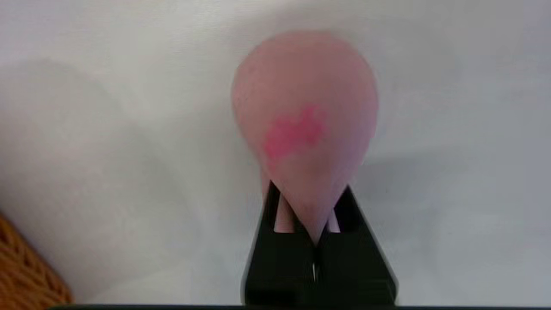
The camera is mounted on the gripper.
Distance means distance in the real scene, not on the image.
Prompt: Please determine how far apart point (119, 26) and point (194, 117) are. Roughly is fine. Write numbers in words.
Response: Eight centimetres.

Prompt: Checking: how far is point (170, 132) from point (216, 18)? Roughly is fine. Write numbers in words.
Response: Nine centimetres.

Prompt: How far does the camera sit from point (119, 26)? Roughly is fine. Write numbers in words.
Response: Seventeen centimetres.

